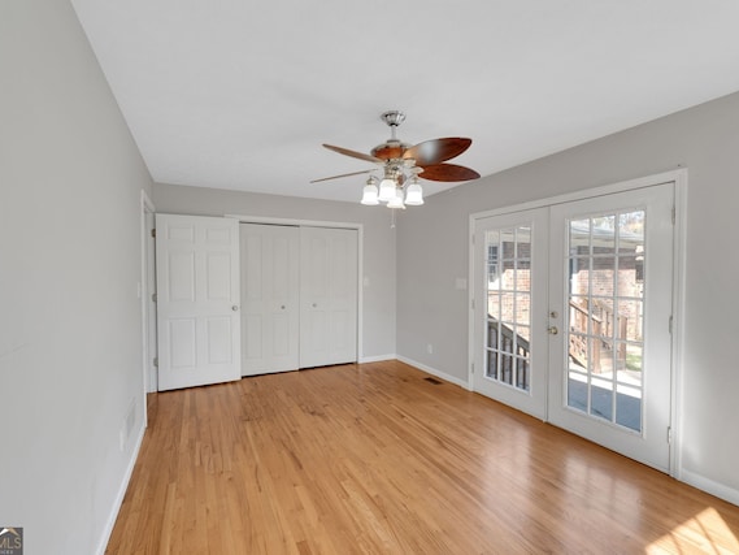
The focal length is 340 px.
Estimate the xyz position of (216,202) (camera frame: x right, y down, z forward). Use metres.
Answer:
(-1.93, -0.94, 4.19)

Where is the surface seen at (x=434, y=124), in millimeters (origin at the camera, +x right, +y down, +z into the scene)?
(460, -1101, 2469)

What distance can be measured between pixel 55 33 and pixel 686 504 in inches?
152

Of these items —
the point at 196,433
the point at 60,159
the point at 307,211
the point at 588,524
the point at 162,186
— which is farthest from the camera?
the point at 307,211

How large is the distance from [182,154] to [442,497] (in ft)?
11.0

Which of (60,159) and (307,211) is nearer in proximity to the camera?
(60,159)

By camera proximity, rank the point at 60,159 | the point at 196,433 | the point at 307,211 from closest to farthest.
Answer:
the point at 60,159
the point at 196,433
the point at 307,211

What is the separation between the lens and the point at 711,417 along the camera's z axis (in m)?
2.26

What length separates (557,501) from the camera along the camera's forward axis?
2117 mm

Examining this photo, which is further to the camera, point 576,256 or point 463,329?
point 463,329

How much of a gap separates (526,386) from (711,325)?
1.52 metres

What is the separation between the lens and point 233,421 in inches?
122

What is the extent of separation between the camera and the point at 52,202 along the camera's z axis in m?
1.14

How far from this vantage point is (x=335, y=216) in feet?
16.1

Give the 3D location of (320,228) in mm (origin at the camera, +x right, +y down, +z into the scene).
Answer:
(-720, -709, 4864)

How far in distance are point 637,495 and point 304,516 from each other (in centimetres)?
205

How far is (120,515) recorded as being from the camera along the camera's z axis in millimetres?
1879

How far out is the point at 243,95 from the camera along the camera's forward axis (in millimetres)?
2033

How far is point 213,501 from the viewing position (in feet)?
6.63

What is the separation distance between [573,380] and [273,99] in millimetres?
3211

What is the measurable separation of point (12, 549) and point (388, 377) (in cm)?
384

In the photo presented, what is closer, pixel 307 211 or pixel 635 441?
pixel 635 441

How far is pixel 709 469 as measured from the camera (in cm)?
226
